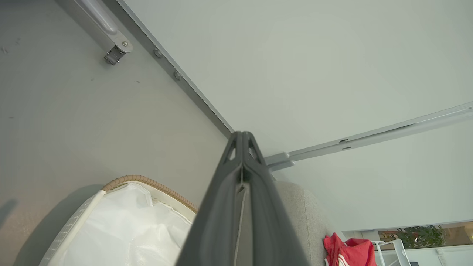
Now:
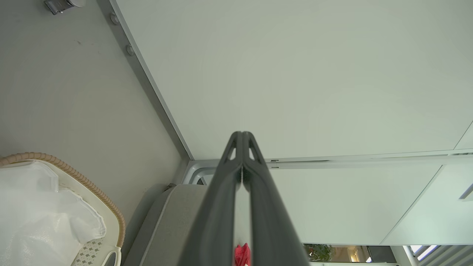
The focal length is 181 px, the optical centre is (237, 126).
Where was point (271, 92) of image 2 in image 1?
[319, 67]
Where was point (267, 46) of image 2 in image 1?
[301, 20]
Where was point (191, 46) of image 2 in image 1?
[226, 51]
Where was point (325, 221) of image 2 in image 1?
[428, 197]
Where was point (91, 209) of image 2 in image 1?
[181, 216]
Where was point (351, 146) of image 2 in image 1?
[439, 100]
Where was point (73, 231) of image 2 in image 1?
[172, 238]
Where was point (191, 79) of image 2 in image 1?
[234, 81]
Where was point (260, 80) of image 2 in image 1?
[303, 58]
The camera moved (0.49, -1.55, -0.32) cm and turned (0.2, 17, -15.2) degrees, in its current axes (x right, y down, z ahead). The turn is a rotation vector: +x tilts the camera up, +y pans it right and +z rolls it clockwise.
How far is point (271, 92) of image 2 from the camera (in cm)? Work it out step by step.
In image 1: (319, 67)
Lens distortion: small
Without the rotation = (319, 67) rotated by (-0.2, -17, 15.2) degrees = (272, 88)
Disparity in y = 88 - 92 = -4 px, too small to triangulate
Depth by eye: about 62.1 cm
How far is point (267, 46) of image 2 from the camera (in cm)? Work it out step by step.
In image 1: (301, 20)
Lens distortion: small
Without the rotation = (301, 20) rotated by (-0.2, -17, 15.2) degrees = (268, 41)
Disparity in y = 41 - 46 = -5 px, too small to triangulate
Depth by eye: about 52.7 cm
